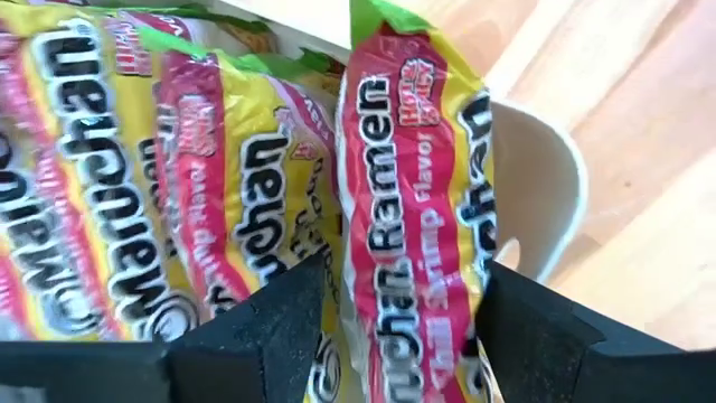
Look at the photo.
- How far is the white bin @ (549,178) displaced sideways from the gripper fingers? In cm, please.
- 7.7 centimeters to the right, roughly.
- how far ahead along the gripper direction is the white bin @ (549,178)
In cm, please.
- Looks like 6.4 centimeters.
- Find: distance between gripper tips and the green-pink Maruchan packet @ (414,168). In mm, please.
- Estimated at 41 millimeters.
